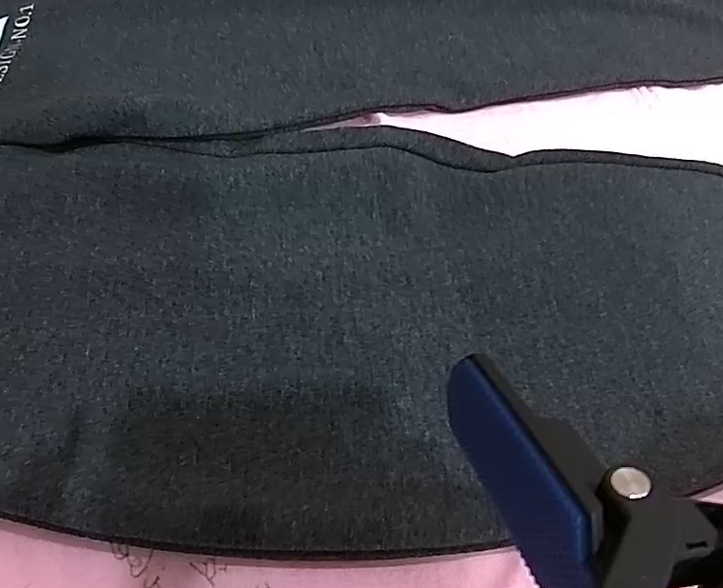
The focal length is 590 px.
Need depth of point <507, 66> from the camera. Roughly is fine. ~297 mm.
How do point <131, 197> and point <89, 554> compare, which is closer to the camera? Point <89, 554>.
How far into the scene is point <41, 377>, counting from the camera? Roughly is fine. ~177 mm.
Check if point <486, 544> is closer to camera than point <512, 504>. No.
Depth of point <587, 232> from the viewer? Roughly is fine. ~227 mm.
